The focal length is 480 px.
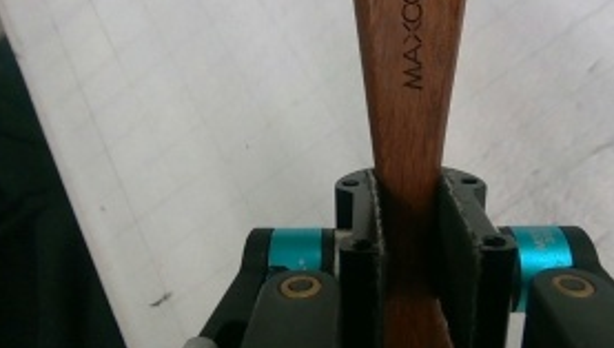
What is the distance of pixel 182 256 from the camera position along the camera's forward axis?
0.651 ft

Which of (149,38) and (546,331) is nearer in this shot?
(546,331)

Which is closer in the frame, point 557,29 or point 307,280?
point 307,280

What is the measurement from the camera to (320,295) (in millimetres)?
67

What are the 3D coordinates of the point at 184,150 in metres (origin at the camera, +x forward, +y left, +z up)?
(0.209, 0.050, 0.010)

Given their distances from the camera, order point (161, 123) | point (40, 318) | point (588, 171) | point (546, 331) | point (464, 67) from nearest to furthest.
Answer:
point (546, 331)
point (588, 171)
point (464, 67)
point (161, 123)
point (40, 318)

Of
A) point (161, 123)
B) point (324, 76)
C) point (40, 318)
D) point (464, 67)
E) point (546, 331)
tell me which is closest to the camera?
point (546, 331)

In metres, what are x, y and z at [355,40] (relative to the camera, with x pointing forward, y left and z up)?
(0.188, -0.019, 0.052)

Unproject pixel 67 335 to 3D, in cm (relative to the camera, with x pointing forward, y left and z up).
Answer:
(30.3, 14.4, -9.8)

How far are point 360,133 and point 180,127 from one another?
81mm

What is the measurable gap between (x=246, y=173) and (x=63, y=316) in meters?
0.19

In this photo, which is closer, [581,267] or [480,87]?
[581,267]

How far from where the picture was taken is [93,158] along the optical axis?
229mm

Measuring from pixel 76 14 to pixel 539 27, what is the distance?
0.22 meters

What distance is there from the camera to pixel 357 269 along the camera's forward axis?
7.3 cm

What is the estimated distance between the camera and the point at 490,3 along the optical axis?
0.557 ft

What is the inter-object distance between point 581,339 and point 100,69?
0.773 feet

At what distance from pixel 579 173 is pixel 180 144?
0.15 m

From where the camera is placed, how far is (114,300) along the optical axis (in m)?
0.21

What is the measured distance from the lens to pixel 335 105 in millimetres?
186

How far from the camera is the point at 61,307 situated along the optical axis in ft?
1.01

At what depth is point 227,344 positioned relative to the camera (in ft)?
0.23
